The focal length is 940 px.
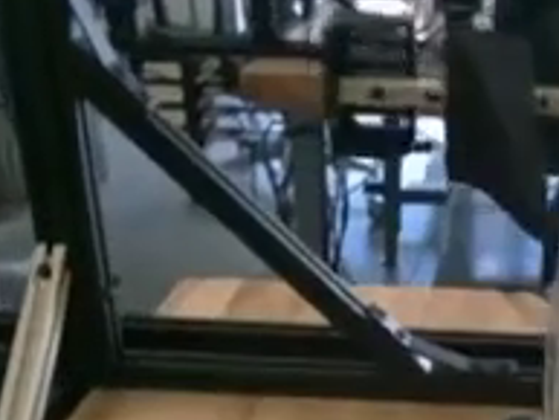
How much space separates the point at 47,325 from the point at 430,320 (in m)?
0.271

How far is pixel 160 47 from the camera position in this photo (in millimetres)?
1805

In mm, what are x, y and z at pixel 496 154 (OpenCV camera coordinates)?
(73, -19, 315)

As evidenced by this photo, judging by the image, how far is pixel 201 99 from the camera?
182.3cm

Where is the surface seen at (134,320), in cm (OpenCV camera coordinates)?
(-10.4, 8.4, 74.0)

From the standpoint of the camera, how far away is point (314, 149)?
1700mm

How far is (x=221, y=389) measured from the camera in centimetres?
66.8

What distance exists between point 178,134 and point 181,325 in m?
0.169

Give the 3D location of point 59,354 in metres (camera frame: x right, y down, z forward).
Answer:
(-0.144, 0.099, 0.675)

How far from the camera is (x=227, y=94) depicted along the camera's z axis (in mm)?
1819

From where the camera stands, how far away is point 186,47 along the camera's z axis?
1.791 meters

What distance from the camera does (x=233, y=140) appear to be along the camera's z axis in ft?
6.215

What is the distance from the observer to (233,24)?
200.7 centimetres

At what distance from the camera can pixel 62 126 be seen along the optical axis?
2.048 ft
